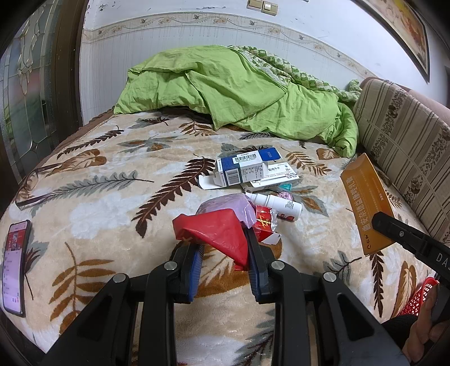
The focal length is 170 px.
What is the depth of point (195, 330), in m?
0.120
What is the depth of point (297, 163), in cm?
44.6
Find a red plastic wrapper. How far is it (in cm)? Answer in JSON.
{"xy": [216, 234], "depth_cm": 8.5}
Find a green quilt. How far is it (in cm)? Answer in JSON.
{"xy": [233, 93], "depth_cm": 51.2}
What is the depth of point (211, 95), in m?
0.509
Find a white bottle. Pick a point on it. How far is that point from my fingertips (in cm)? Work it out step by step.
Where the fingertips would meet: pixel (224, 233), depth ≈ 13.1 cm
White bottle: pixel (277, 204), depth ≈ 26.3 cm
Forward = object depth - fingertip depth = 26.3 - 13.1 = 13.2 cm
Right of the fingertips ≈ 8.3 cm
Down from the fingertips ≈ -0.9 cm
Total distance = √(forward² + right² + down²) = √(13.2² + 8.3² + (-0.9)²) = 15.6 cm
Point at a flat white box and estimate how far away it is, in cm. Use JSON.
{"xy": [277, 176], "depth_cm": 31.8}
